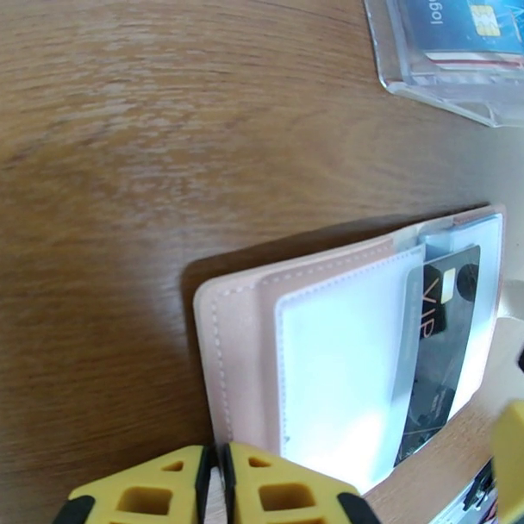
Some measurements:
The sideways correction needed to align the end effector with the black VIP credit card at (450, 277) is 3.2 in right.
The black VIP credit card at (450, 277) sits 4.4 in from the camera.
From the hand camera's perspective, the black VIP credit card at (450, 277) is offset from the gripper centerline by 1.2 in up.
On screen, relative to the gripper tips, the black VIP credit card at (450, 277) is higher.
